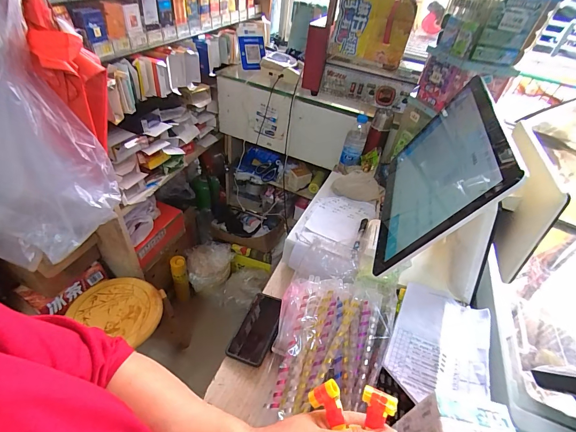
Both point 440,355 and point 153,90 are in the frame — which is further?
point 153,90

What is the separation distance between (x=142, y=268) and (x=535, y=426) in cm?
113.6

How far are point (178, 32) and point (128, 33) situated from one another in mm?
188

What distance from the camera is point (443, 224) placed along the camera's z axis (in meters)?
0.388

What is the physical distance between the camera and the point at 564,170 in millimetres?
1432

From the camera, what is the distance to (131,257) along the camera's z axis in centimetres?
105.1

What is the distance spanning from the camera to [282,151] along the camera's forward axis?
4.056 feet

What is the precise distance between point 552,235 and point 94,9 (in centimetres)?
176.0

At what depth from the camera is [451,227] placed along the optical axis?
1.238ft

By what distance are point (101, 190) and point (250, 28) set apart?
82.4cm

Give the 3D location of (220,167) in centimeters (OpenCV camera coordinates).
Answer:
(-41.7, -29.7, 188.2)

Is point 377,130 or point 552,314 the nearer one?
point 377,130

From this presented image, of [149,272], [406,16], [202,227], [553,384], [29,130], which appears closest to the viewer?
[553,384]

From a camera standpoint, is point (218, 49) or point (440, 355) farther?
point (218, 49)

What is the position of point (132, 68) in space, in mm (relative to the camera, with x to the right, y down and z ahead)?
(-424, -401, 829)

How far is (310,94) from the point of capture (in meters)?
1.107

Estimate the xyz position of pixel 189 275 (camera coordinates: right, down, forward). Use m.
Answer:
(-0.443, 0.265, 1.357)

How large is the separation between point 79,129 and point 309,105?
71.2cm

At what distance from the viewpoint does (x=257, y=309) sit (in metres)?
0.648

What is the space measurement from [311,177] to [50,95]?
0.926m

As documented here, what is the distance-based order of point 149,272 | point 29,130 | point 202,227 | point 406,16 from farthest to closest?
point 202,227 > point 149,272 > point 406,16 > point 29,130

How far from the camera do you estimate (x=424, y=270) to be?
2.132ft

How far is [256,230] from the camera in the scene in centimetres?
143.5
